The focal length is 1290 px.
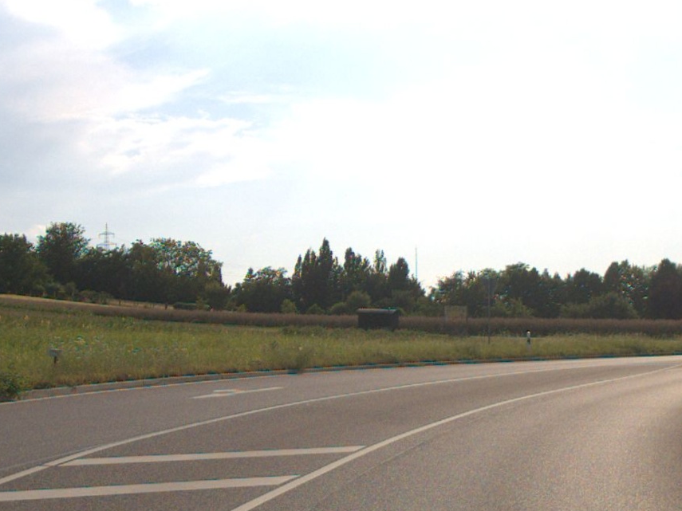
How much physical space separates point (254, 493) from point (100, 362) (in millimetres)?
16018

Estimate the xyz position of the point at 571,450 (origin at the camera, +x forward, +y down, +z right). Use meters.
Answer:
(15.63, 2.27, 2.80)

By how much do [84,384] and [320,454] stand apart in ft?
35.5

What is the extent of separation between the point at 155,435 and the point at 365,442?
267 centimetres

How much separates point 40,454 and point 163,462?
58.3 inches

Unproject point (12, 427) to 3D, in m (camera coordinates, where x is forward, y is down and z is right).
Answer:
(16.69, 2.15, -4.30)

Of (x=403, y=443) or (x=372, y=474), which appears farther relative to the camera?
(x=403, y=443)

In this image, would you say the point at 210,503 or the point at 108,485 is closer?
the point at 210,503

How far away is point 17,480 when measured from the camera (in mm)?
11680

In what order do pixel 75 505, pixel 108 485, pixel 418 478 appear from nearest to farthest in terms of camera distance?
1. pixel 75 505
2. pixel 108 485
3. pixel 418 478

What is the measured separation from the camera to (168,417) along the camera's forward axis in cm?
1893

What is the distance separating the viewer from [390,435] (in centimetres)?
1721

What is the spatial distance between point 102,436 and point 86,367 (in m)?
10.2

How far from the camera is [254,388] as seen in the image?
2647 cm

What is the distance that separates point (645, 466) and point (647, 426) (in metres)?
5.71

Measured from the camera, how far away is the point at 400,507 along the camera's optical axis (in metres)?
10.6

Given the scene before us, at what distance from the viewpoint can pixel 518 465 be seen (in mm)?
13881

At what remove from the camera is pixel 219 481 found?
11990mm

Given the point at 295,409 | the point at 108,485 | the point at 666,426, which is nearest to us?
the point at 108,485

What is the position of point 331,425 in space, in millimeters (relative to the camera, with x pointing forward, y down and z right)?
(18660, 2355, -136)

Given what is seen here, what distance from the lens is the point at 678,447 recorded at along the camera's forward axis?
644 inches

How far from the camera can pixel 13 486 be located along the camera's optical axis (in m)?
11.2

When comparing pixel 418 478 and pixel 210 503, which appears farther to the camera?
pixel 418 478
